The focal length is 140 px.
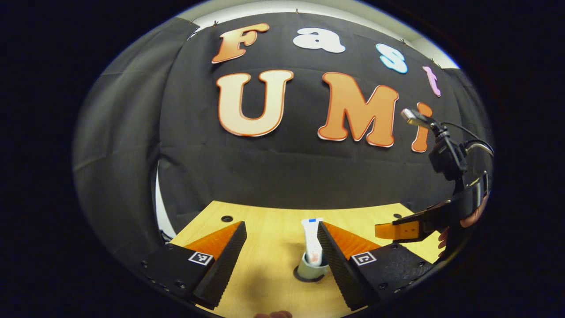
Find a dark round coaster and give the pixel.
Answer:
(298, 278)

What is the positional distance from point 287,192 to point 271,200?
9.2cm

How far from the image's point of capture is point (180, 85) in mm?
476

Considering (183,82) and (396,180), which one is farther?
(396,180)

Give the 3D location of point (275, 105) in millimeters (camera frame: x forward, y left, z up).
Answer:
(532, 27, 260)

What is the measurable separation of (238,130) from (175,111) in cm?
35.9

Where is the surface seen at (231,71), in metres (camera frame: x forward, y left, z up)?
(0.499, 0.235, 0.473)

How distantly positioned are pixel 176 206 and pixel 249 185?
16.94 inches

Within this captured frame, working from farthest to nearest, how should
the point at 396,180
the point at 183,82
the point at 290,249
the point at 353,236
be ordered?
the point at 396,180
the point at 183,82
the point at 290,249
the point at 353,236

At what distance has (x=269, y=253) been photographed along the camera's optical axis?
0.355 meters

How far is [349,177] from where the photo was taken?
0.605 m

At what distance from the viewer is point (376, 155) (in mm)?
572

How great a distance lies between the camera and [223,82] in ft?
1.705

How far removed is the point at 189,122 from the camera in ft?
1.806

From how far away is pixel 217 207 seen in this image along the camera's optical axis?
59.8 centimetres

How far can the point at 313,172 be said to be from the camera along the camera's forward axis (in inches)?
23.84

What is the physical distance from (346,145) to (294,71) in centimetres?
42.8

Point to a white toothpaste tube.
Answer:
(311, 240)

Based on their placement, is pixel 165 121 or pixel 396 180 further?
pixel 396 180
